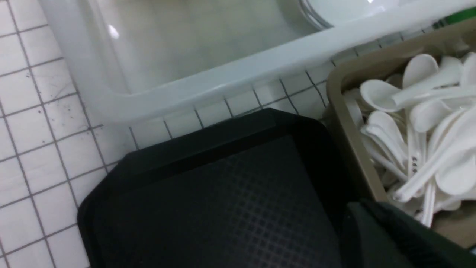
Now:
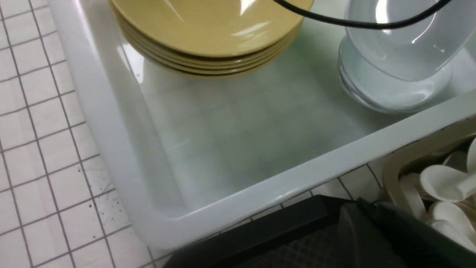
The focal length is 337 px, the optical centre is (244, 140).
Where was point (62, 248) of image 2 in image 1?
[9, 152]
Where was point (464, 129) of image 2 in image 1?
[402, 48]
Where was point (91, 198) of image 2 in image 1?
[41, 104]
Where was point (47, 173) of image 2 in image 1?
out of view
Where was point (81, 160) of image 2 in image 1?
[30, 66]
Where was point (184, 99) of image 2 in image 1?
[139, 13]
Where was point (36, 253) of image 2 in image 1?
out of view
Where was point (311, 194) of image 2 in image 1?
[262, 111]
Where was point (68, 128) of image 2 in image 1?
[16, 33]
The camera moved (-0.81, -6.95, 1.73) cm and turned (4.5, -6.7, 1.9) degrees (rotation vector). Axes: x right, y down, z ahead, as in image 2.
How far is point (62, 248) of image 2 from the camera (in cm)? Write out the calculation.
Same point in image 1: (9, 152)
Lens distortion: small
Corrected for the turn = (9, 152) rotated by (-4.5, 6.7, -1.9) degrees = (63, 184)
Shift in y = 184 - 248 = -64 px
Pixels from centre = 184 - 140 = 44 px
Depth = (focal length * move down - pixels from centre * move ahead) / shift = (337 * (-6.95) - 44 * 1.73) / (-64) = (-2342.15 - 76.12) / (-64) = -2418.27 / (-64) = 37.8 cm
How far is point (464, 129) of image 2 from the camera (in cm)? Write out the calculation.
Same point in image 1: (402, 48)
Lens distortion: small
Corrected for the turn = (402, 48) rotated by (-4.5, 6.7, -1.9) degrees = (446, 65)
Shift in y = 65 - 129 = -64 px
Pixels from centre = 65 - 140 = -75 px
Depth = (focal length * move down - pixels from centre * move ahead) / shift = (337 * (-6.95) - (-75) * 1.73) / (-64) = (-2342.15 - (-129.75)) / (-64) = -2212.4 / (-64) = 34.6 cm
